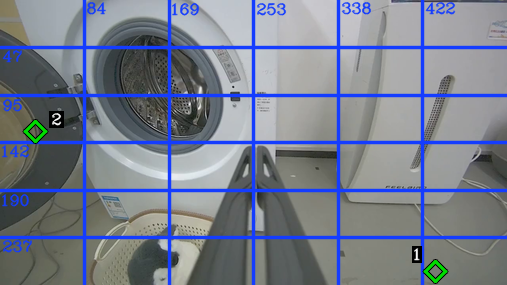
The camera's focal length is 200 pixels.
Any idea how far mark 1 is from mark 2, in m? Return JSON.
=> {"result_m": 1.110}
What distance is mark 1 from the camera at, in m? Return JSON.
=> {"result_m": 0.532}
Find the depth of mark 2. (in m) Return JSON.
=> {"result_m": 0.424}
